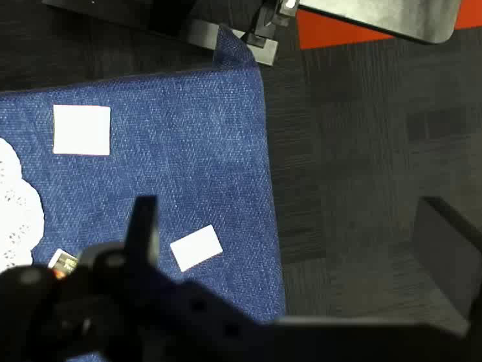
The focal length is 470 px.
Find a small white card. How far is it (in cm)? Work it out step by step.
Pixel: (195, 247)
Opposite edges: (175, 258), (217, 237)
Span in pixels = sqrt((217 - 175)**2 + (258 - 237)**2) = 47 px
Real span ~ 5.9 cm
Depth = focal length * real span / span in pixels = 470 * 5.9 / 47 = 59.0 cm
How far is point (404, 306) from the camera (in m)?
1.486
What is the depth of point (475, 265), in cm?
12.6
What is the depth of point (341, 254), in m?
1.444
